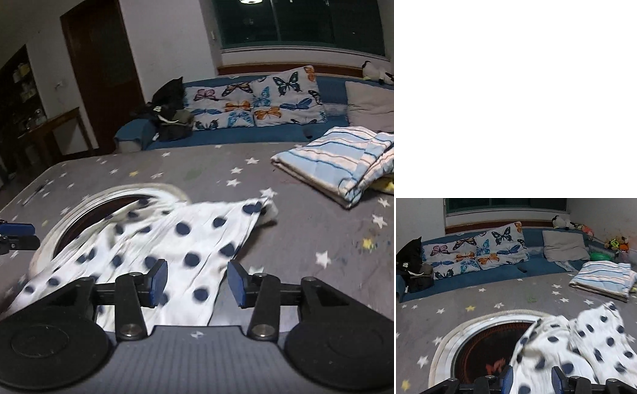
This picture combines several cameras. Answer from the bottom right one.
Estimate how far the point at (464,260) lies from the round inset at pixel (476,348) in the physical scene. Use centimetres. 149.3 cm
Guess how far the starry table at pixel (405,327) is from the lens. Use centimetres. 36.4 cm
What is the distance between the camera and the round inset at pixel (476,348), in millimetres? 308 mm
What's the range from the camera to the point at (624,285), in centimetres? 47.6 cm
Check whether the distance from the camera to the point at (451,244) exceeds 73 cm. yes
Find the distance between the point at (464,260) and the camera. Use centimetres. 165.6 cm
